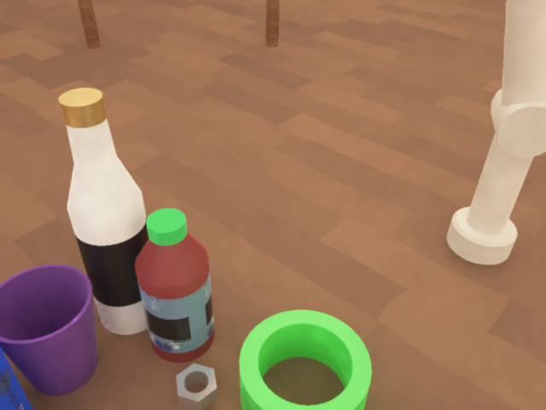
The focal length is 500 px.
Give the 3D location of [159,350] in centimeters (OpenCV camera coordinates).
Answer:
(-10.3, 13.1, 44.8)

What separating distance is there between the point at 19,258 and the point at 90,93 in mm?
281

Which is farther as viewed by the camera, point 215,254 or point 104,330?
point 215,254

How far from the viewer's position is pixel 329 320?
431 mm

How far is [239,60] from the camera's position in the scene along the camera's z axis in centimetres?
101.1

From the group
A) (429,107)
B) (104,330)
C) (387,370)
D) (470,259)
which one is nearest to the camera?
(387,370)

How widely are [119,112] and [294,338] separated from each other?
546 millimetres

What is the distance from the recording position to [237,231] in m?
0.593

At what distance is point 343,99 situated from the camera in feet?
2.883

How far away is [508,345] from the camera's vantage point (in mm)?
472

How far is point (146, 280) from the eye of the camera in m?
0.393

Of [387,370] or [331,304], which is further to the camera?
[331,304]

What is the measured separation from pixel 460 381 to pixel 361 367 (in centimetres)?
11.0

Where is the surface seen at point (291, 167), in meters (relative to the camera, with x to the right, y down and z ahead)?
(0.026, -0.053, 0.704)

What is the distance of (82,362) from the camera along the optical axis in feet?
1.347

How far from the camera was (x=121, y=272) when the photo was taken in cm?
42.4

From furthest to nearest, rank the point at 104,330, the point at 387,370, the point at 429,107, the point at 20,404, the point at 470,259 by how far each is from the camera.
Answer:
the point at 429,107, the point at 470,259, the point at 104,330, the point at 387,370, the point at 20,404

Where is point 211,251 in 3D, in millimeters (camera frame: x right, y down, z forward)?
(-70, 53, 566)

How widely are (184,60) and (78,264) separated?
584mm

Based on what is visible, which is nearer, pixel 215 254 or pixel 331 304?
pixel 331 304

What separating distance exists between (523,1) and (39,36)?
3.347 feet

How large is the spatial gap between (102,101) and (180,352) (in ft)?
0.738

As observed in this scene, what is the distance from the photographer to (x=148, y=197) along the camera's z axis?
25.32 inches
